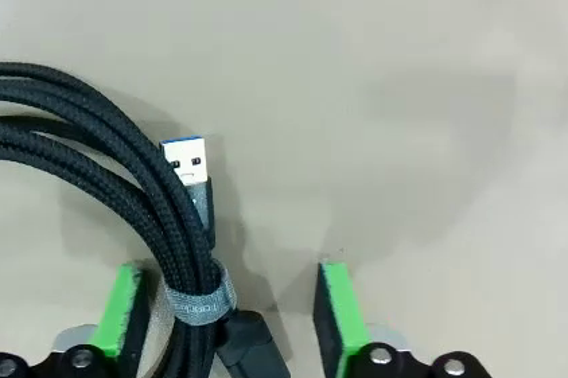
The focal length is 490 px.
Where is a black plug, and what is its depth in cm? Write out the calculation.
Location: (246, 349)
Edges: (227, 368), (273, 340)
Apparent size = sqrt((273 - 227)^2 + (368 - 340)^2) = 54 px
Physical size ≈ 1.7 cm
Distance = focal length * physical size / apparent size = 490 * 1.7 / 54 = 15.4 cm
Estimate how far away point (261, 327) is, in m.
0.147
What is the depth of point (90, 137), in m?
0.134
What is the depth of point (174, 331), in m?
0.150
